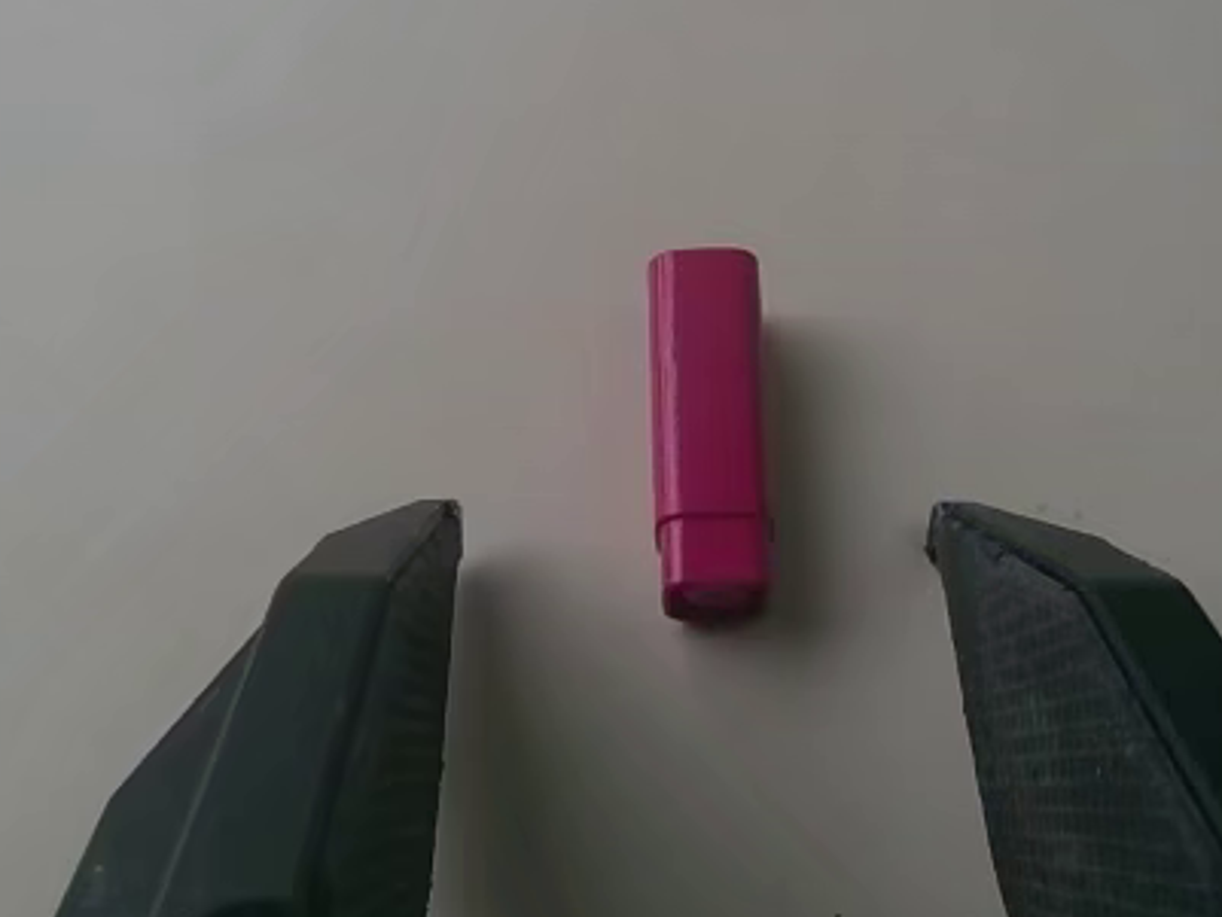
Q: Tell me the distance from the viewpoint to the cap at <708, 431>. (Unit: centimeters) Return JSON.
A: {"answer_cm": 9.8}
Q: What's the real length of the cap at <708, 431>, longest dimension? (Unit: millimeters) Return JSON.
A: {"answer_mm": 32}
